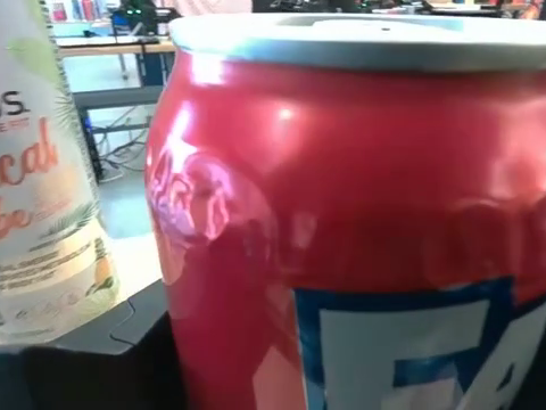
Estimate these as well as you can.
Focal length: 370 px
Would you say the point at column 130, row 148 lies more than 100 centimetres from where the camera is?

Yes.

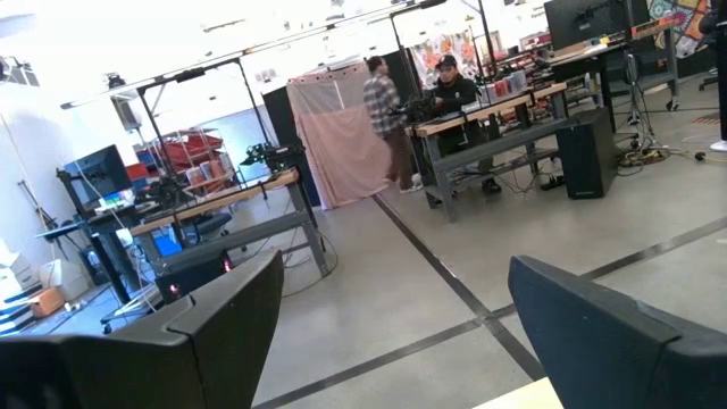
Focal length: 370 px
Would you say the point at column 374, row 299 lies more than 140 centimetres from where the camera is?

Yes.

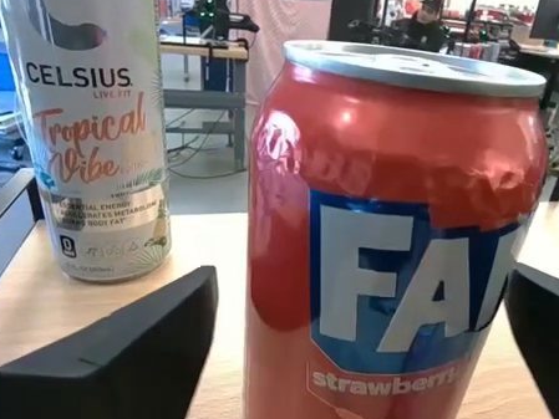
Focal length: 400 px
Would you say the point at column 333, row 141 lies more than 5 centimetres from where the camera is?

Yes.

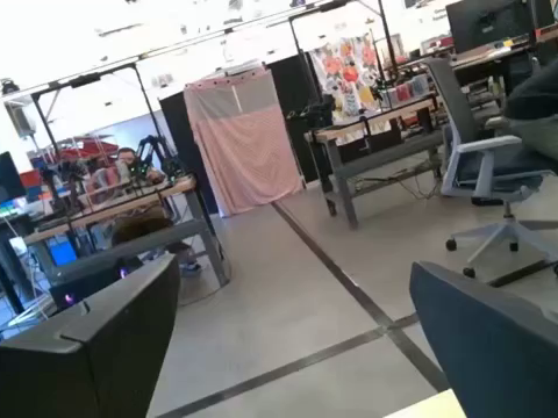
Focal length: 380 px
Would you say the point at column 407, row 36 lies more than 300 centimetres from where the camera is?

Yes.

